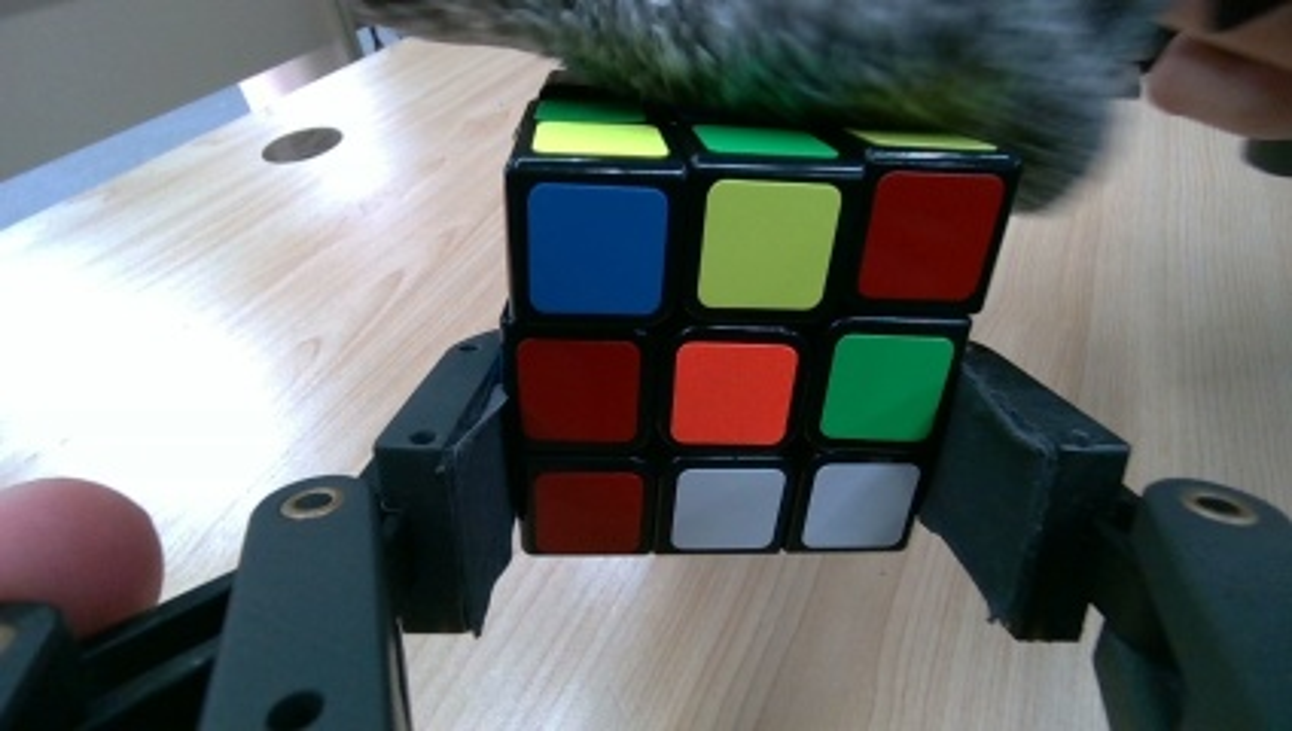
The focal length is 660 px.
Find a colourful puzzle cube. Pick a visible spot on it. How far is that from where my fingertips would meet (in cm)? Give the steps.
Where the fingertips would meet: pixel (701, 409), depth ≈ 11.4 cm
Colourful puzzle cube: pixel (741, 330), depth ≈ 8.2 cm
Forward = object depth - fingertip depth = 8.2 - 11.4 = -3.2 cm
Right of the fingertips ≈ 0.2 cm
Down from the fingertips ≈ -1.2 cm
Straight-line distance = √(forward² + right² + down²) = √((-3.2)² + 0.2² + (-1.2)²) = 3.4 cm
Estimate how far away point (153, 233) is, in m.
0.344
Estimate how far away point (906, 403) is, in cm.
8.7
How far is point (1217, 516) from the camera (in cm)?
6.4
